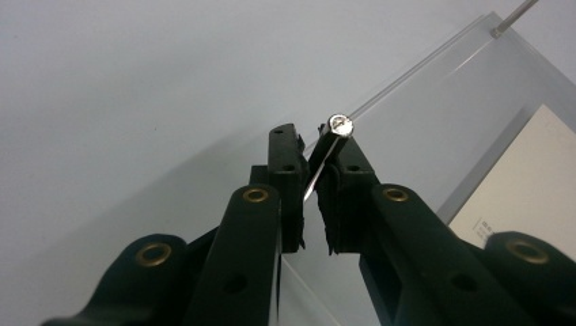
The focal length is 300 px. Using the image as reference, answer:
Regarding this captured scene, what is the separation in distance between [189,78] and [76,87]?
49 millimetres

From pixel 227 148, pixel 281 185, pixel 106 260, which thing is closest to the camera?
pixel 281 185

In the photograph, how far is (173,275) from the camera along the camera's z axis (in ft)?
0.181

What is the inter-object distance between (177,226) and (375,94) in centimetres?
14.1

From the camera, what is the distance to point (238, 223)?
0.223ft

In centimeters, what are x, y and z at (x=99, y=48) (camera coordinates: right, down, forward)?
(-8.9, -5.4, 13.8)

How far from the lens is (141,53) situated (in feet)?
0.473

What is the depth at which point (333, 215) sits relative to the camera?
87 millimetres

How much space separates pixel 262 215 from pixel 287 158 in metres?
0.025

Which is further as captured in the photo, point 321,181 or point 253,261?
point 321,181

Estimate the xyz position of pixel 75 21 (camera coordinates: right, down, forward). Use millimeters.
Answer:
(-101, -67, 138)

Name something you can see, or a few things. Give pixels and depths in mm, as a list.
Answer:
- thin metal pin [329, 147]: 89 mm

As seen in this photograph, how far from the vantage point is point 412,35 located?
220 millimetres

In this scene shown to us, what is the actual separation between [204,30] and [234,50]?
0.063 feet

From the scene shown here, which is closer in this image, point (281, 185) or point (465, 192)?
point (281, 185)

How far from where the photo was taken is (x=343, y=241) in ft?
0.279

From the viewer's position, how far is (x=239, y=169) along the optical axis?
136 millimetres

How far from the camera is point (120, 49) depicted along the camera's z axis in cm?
14.1
